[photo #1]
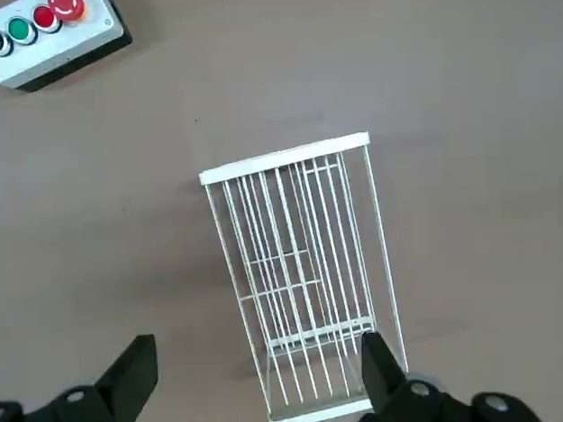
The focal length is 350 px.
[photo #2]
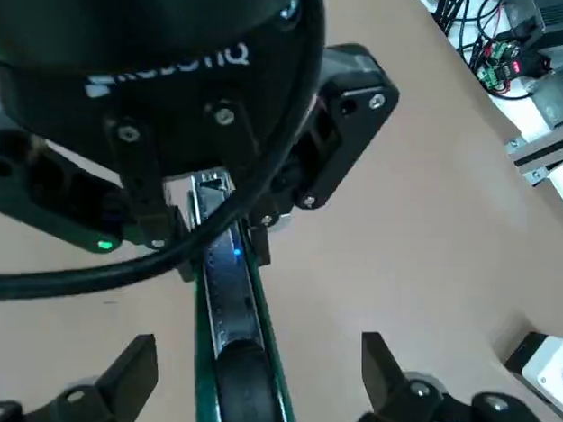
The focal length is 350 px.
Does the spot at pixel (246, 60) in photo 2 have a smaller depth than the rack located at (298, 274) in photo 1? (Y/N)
Y
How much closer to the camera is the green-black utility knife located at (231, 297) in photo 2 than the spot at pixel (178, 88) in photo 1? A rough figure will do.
0.36 m
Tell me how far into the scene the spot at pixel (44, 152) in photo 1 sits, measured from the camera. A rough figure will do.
0.51 m
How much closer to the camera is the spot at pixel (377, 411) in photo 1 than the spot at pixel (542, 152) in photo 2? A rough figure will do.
0.42 m
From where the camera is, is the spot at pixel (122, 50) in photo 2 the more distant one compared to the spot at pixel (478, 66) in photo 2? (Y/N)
N
